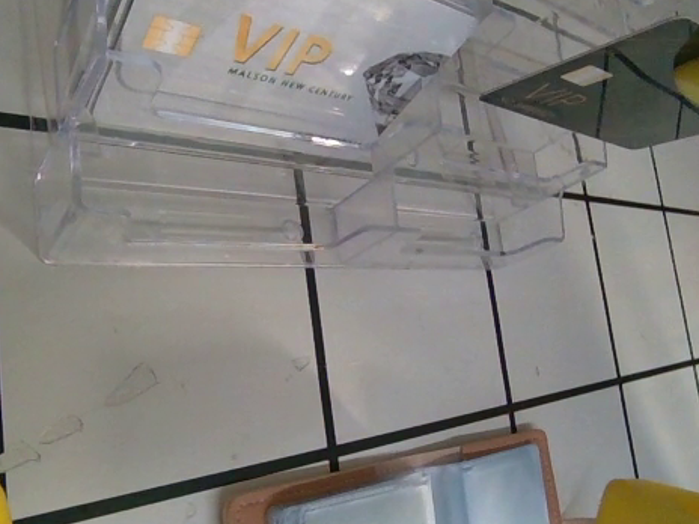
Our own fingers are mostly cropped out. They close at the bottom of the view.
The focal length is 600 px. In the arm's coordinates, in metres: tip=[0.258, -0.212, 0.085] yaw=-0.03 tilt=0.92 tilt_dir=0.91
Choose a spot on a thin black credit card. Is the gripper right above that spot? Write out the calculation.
Thin black credit card: at (615, 95)
Spot straight below the gripper: (118, 479)
Gap right in the image ≈ 0.098 m
Gap up in the image ≈ 0.103 m
Image right, in the arm's axes = (cos(yaw), sin(yaw)) = (cos(-0.03), sin(-0.03)) = (1.000, -0.030)
Image up, in the arm's axes = (-sin(yaw), cos(yaw)) = (0.030, 1.000)
Move = gap right × image right + gap up × image up = 0.098 × (1.000, -0.030) + 0.103 × (0.030, 1.000) = (0.101, 0.100) m
Target = tip + move = (0.258, -0.212) + (0.101, 0.100) = (0.359, -0.112) m
Distance to move = √(0.101² + 0.100²) = 0.142 m
Lined up (within 0.02 m)? 0.142 ≥ 0.02, so no
